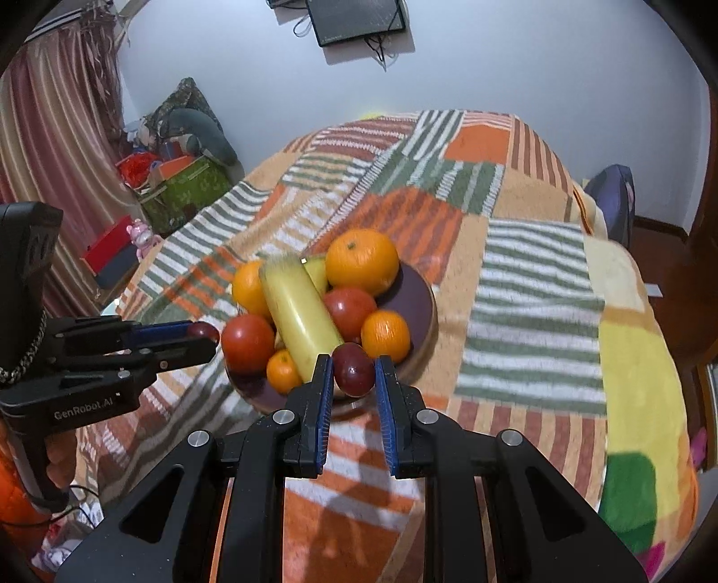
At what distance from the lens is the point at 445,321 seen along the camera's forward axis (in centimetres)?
21.4

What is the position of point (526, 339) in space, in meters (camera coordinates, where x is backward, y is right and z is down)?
(-0.189, 0.141, 0.034)

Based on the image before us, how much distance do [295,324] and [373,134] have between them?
504mm

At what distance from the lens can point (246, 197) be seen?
484 millimetres

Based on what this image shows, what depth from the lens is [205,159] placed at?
133.1 cm

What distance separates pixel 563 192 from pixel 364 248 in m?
0.368

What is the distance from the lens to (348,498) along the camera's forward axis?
0.137 metres

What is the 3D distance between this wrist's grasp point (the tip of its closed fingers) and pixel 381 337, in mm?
55

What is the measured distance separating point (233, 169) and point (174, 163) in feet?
1.365

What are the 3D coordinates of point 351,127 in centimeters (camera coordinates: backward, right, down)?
(-54.6, 0.1, -38.6)

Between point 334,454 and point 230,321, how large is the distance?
131 millimetres

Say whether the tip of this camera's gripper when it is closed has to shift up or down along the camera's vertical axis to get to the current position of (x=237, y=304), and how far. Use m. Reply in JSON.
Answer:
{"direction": "up", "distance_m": 0.030}

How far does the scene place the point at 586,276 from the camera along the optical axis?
0.212m

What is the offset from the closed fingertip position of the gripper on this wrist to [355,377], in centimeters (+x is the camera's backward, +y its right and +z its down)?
(1.8, 0.1, -0.3)

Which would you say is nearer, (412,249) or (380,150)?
(412,249)

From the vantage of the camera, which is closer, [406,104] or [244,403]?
[244,403]

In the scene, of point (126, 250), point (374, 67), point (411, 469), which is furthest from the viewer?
point (374, 67)

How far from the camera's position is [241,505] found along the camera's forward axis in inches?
1.75

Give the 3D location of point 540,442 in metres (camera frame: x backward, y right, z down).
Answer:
(-0.128, 0.121, 0.093)

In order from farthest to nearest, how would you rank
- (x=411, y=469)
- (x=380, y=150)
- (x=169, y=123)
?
(x=169, y=123) → (x=380, y=150) → (x=411, y=469)

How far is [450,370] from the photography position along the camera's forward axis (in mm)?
195

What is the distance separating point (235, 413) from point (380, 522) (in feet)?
0.462

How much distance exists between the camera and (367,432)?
0.553 ft

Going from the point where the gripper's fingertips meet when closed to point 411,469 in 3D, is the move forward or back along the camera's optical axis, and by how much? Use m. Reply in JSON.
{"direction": "back", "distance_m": 0.065}

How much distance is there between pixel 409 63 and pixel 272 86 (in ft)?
2.288

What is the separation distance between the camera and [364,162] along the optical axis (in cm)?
48.2
